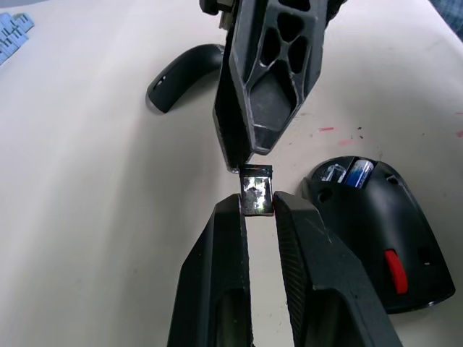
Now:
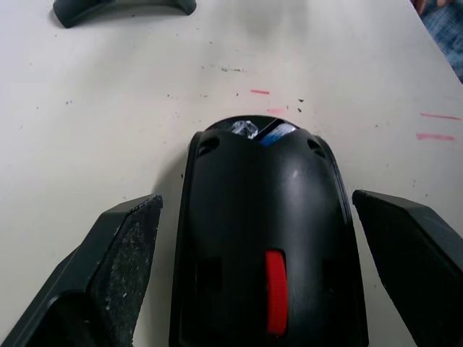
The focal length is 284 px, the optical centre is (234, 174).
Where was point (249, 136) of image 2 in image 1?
[341, 175]
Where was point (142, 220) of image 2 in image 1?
on the gripper
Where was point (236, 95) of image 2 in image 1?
[311, 136]
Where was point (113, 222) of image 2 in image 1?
on the gripper
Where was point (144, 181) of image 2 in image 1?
hidden
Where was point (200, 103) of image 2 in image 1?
[289, 151]
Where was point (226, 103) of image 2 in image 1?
[306, 146]
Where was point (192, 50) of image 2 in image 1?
hidden
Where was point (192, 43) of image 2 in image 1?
hidden
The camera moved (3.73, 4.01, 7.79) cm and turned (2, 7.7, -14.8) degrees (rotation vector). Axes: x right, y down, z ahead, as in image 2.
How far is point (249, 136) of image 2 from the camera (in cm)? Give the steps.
In image 1: (341, 175)
Lens distortion: small
Corrected for the turn = (341, 175) rotated by (-2, -7.7, 14.8) degrees = (295, 206)
Disparity in y = 206 - 136 = 70 px
Pixels from centre = 206 - 174 = 32 px
Depth = (focal length * move down - pixels from centre * move ahead) / disparity = (284 * 4.01 - 32 * 7.79) / 70 = (1138.84 - 249.28) / 70 = 889.56 / 70 = 12.7 cm
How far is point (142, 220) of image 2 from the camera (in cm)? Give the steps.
In image 1: it moves with the camera, so can't triangulate
Estimated depth ≈ 8.5 cm
